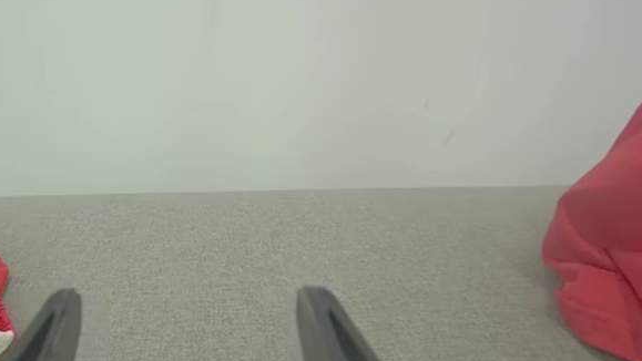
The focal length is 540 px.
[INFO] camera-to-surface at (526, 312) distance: 32.0cm
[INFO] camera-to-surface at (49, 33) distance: 55.8cm
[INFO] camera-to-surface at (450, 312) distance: 31.2cm
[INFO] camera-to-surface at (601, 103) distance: 71.6cm
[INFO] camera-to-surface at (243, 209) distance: 42.9cm
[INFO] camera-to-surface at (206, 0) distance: 58.5cm
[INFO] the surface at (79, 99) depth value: 58.4cm
